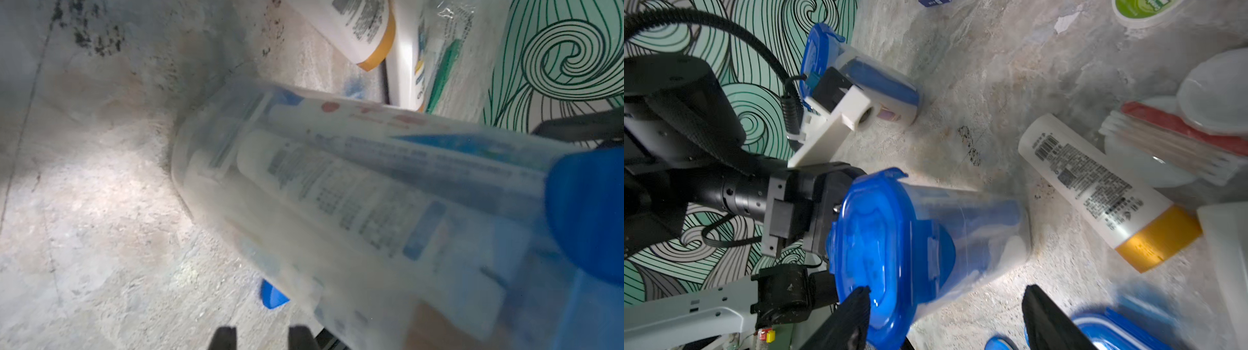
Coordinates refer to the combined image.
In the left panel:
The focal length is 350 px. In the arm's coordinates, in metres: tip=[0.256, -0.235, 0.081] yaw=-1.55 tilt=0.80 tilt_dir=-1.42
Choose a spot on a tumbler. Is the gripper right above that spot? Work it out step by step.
Tumbler: pixel (336, 200)
Going straight down, the gripper lands at: (132, 225)
Gap right in the picture ≈ 0.021 m
Gap up in the picture ≈ 0.035 m
Picture right, in the arm's axes = (cos(yaw), sin(yaw)) = (cos(-1.55), sin(-1.55)) = (0.021, -1.000)
Picture up, in the arm's axes = (-sin(yaw), cos(yaw)) = (1.000, 0.021)
Move = gap right * picture right + gap up * picture up = 0.021 * (0.021, -1.000) + 0.035 * (1.000, 0.021) = (0.035, -0.020) m
Goal = tip + move = (0.256, -0.235) + (0.035, -0.020) = (0.291, -0.255) m
Length of the move = sqrt(0.035^2 + (-0.020)^2) = 0.040 m
Lined up (within 0.02 m)? 0.040 >= 0.02, so no
